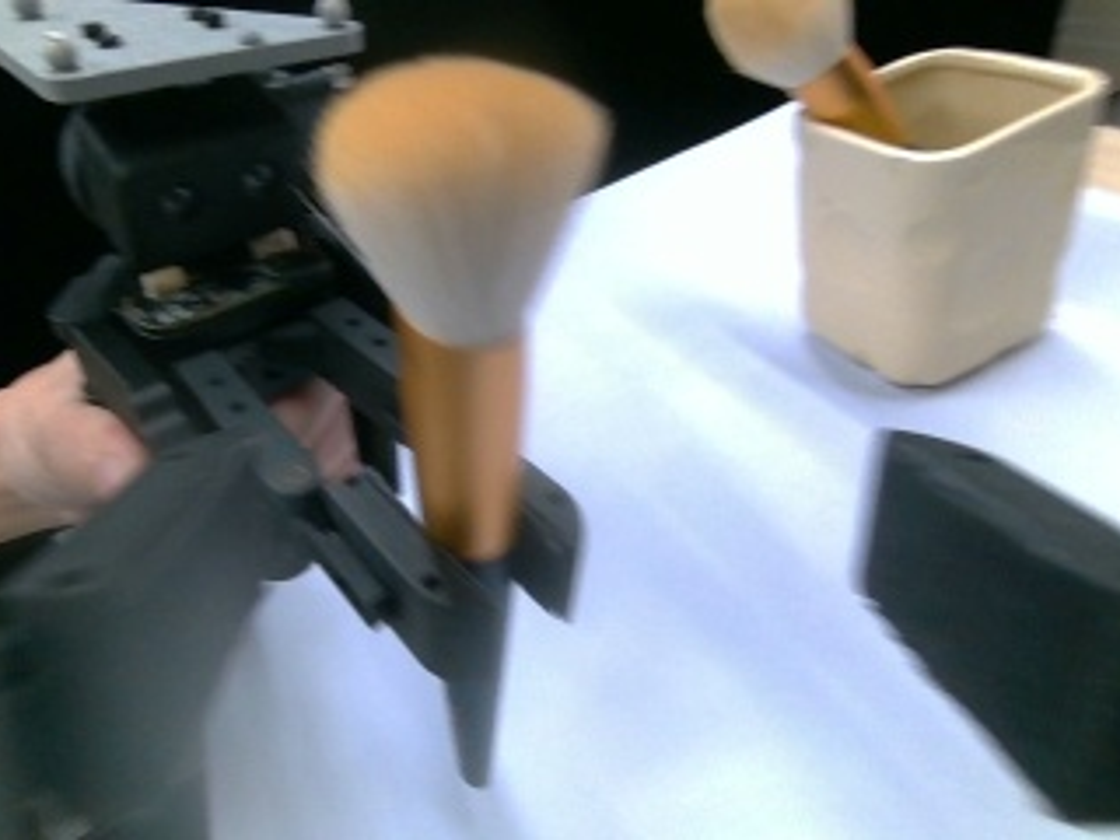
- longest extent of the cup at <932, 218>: 5.3 inches
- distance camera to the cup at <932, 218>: 10.5 inches
